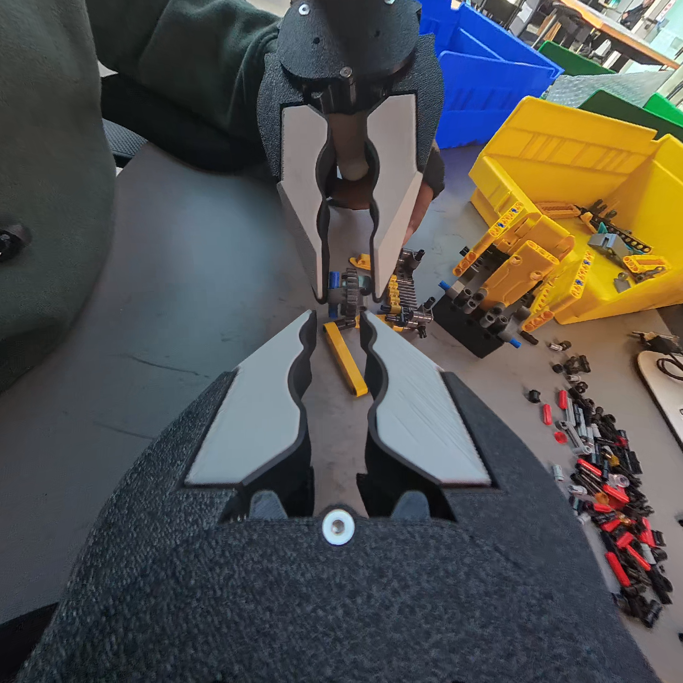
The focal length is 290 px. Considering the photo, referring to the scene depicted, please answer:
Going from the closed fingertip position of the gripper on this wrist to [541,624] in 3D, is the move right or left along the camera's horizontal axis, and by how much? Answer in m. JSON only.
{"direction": "right", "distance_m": 0.029}

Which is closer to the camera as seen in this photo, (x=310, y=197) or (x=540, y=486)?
(x=540, y=486)

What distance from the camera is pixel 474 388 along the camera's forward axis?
0.704ft

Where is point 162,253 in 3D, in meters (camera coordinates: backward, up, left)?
(-0.198, 0.061, 0.124)

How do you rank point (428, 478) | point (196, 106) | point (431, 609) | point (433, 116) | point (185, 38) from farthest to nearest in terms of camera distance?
point (196, 106) > point (185, 38) > point (433, 116) > point (428, 478) > point (431, 609)

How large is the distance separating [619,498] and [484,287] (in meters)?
0.169

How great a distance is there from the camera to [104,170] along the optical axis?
0.192m

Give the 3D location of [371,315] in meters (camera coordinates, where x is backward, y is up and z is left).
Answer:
(-0.128, 0.012, -0.014)

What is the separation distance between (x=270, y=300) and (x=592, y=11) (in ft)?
12.441

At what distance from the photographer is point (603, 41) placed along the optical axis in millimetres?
2148

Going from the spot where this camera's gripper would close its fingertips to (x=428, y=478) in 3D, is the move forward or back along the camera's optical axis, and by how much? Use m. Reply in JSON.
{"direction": "back", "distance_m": 0.089}

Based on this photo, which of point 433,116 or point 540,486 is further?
point 433,116

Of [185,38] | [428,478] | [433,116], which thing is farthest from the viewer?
[185,38]

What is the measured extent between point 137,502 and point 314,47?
0.204m

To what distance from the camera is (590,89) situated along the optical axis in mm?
416

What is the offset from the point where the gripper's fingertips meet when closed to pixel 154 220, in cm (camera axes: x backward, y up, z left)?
(-5.8, 7.4, 13.7)

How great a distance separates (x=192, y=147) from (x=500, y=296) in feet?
0.909

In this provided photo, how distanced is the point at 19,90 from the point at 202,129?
5.74 inches

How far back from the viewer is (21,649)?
0.092 meters

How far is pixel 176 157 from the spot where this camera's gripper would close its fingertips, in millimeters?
226

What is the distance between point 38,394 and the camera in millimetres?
139

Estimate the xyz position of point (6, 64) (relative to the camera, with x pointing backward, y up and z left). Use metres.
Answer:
(-0.121, 0.116, 0.141)

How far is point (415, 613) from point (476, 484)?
2.9cm

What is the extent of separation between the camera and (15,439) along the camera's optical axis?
5.06 inches

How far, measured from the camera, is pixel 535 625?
4.1 centimetres

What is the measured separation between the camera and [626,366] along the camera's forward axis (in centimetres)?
27.8

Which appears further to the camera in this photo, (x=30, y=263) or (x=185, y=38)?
(x=185, y=38)
